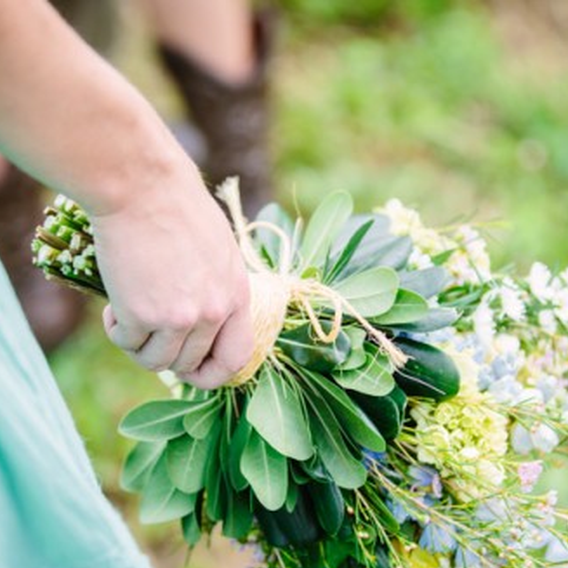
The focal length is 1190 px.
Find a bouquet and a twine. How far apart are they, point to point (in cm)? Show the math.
Bouquet: at (398, 431), depth: about 62.3 cm
Twine: at (287, 292), depth: about 62.6 cm
Offset in the image plane: about 9.3 cm
Depth offset = 62.6 - 62.3 = 0.3 cm
Total distance = sqrt(offset in the image plane^2 + depth offset^2) = sqrt(9.3^2 + 0.3^2) = 9.3 cm
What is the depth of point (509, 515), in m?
0.622
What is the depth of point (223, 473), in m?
0.641
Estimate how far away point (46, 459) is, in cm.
55.1
